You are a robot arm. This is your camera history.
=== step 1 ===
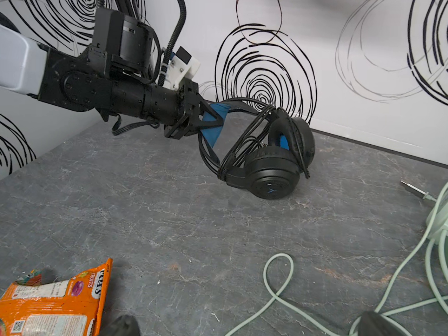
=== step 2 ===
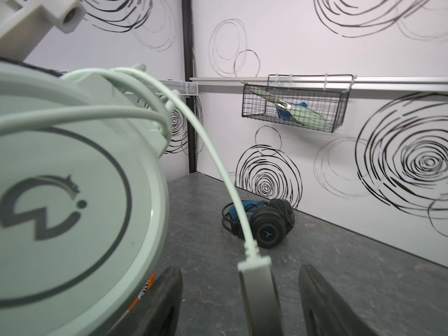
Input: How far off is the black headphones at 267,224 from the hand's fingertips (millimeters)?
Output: ~402 millimeters.
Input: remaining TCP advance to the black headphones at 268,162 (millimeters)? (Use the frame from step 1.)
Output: ~313 millimeters.
